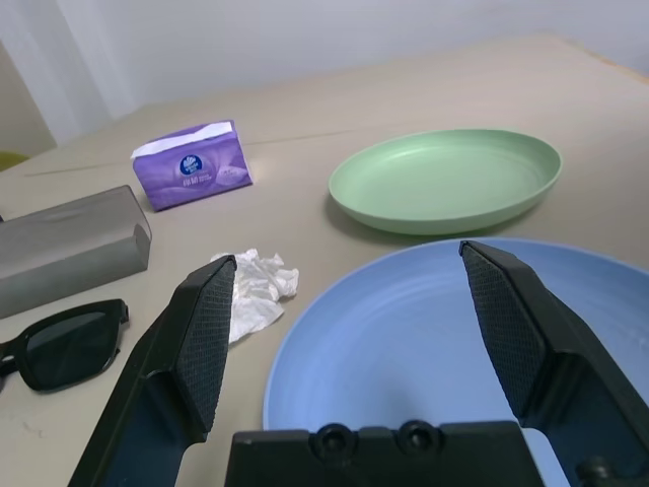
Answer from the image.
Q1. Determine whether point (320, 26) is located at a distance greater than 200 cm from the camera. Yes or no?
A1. no

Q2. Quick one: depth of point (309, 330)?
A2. 22.7 cm

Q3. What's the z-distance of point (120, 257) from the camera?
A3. 33.5 cm

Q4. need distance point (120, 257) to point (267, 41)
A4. 85.9 cm

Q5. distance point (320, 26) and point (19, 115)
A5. 104.6 cm

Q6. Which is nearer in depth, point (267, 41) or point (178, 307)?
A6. point (178, 307)

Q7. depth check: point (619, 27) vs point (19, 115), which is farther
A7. point (19, 115)

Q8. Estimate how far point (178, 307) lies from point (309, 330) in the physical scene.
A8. 13.8 cm

